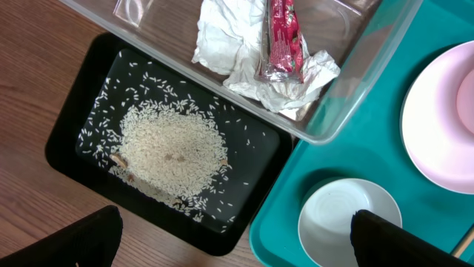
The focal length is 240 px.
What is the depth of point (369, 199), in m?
0.319
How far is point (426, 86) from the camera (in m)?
0.297
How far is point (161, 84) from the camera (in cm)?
31.8
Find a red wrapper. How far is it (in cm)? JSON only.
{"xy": [281, 33], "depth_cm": 26.0}
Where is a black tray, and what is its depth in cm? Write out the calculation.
Pixel: (111, 74)
Edge pixels: (69, 94), (262, 202)
Size in pixels = √((262 − 69)² + (202 − 94)²) = 221 px
Real size ≈ 28.3 cm
Depth = focal length × real size ÷ size in pixels = 240 × 28.3 ÷ 221 = 30.7 cm
